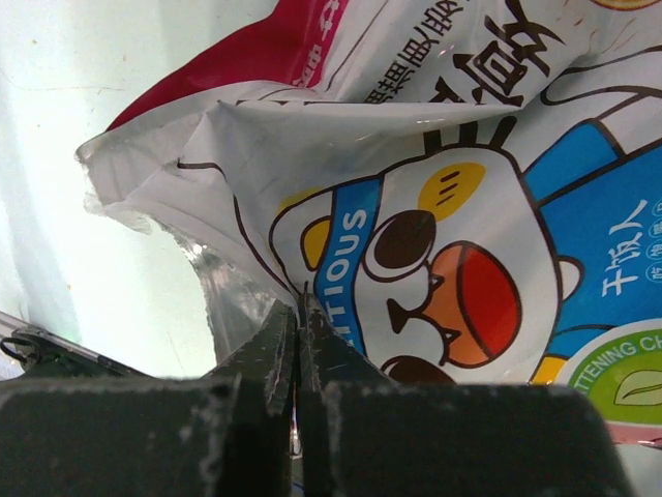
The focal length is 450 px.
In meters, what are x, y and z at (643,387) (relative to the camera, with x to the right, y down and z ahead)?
(0.108, 0.048, 0.161)

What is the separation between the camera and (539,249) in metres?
0.154

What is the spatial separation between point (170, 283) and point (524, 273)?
348 millimetres

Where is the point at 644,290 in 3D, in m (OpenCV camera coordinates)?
(0.103, 0.014, 0.153)

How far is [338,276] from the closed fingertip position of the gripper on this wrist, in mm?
17

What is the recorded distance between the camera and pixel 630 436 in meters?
0.166

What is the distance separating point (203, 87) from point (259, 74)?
0.077ft

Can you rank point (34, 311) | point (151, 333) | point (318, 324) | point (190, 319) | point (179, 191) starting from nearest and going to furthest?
point (318, 324), point (179, 191), point (190, 319), point (151, 333), point (34, 311)

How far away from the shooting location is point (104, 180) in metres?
0.163

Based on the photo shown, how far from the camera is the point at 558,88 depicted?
0.161m

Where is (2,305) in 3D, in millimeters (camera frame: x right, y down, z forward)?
(-450, 79, 574)

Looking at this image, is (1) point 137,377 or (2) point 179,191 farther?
(1) point 137,377

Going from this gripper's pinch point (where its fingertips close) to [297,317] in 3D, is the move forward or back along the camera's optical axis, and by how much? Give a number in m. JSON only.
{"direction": "back", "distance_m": 0.030}

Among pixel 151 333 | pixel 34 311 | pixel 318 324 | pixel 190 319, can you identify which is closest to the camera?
pixel 318 324

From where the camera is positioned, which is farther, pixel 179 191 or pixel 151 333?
pixel 151 333

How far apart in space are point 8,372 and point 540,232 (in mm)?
765

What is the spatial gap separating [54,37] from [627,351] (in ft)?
1.481

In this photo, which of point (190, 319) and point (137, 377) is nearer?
point (190, 319)

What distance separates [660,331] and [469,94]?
0.104 m

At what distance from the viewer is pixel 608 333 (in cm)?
15.6

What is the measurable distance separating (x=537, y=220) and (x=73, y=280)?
19.30 inches

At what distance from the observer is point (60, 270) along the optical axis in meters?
0.488

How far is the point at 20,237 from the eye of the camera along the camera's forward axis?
0.495 meters

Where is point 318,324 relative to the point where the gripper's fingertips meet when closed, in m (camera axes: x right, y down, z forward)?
(0.008, 0.001, -0.038)

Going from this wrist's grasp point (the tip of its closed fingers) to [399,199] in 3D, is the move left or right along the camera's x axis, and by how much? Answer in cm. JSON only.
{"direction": "right", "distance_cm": 3.5}

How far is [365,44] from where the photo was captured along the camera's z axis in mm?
162

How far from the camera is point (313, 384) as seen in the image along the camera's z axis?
74mm
